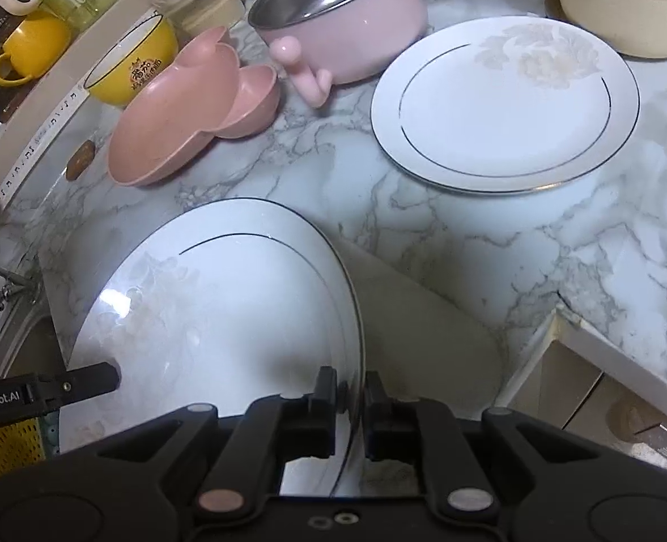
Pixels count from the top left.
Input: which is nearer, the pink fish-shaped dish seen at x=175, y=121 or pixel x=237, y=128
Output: Pixel x=237, y=128
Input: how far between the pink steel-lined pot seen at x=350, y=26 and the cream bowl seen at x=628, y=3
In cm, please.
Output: Approximately 16.5 centimeters
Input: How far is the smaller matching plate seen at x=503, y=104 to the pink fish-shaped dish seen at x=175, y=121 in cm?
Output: Approximately 30.7 centimeters
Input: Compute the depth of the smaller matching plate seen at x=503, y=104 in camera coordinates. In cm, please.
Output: Approximately 21.4 centimeters
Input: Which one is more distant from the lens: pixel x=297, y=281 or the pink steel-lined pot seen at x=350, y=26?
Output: The pink steel-lined pot seen at x=350, y=26
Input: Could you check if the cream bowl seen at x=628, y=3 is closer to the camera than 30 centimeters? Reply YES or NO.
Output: YES
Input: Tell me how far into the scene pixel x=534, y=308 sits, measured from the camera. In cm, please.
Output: Approximately 16.1 centimeters
